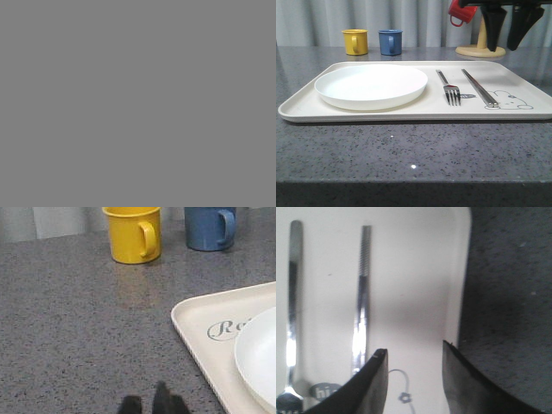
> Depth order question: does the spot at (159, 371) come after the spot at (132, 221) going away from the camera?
no
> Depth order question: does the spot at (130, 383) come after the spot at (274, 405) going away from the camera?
yes
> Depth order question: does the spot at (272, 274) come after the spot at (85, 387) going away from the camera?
yes
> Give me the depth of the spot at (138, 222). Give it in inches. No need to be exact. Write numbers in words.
twenty-three inches
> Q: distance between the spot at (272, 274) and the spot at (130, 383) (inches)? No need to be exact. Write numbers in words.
ten inches
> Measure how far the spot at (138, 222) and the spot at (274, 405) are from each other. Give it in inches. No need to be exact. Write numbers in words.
thirteen inches
